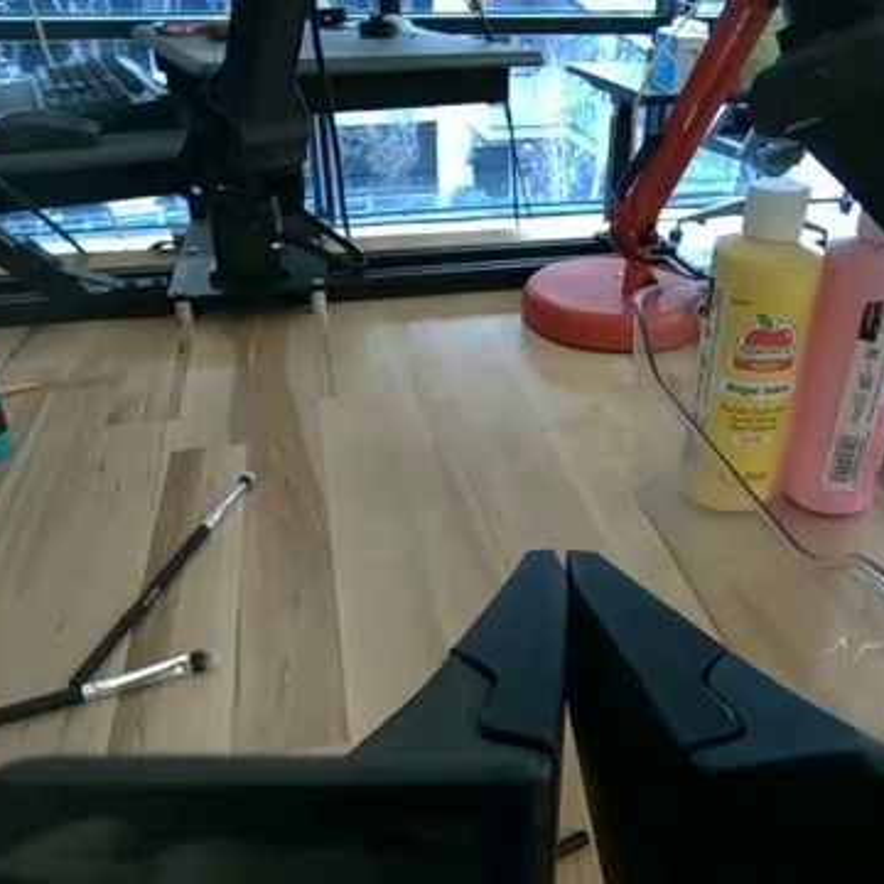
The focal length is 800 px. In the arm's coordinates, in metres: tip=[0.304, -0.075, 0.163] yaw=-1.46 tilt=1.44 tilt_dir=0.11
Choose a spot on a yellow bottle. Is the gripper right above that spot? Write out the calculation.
Yellow bottle: at (755, 345)
Where the gripper would land: below the image
Error right in the image ≈ 0.109 m
Error up in the image ≈ 0.260 m
Image right, in the arm's axes = (cos(yaw), sin(yaw)) = (cos(-1.46), sin(-1.46)) = (0.111, -0.994)
Image up, in the arm's axes = (-sin(yaw), cos(yaw)) = (0.994, 0.111)
Move = error right × image right + error up × image up = 0.109 × (0.111, -0.994) + 0.260 × (0.994, 0.111) = (0.271, -0.079) m
Goal = tip + move = (0.304, -0.075) + (0.271, -0.079) = (0.575, -0.154) m
Distance to move = √(0.271² + (-0.079)²) = 0.282 m
Lined up (within 0.02 m)? 0.282 ≥ 0.02, so no
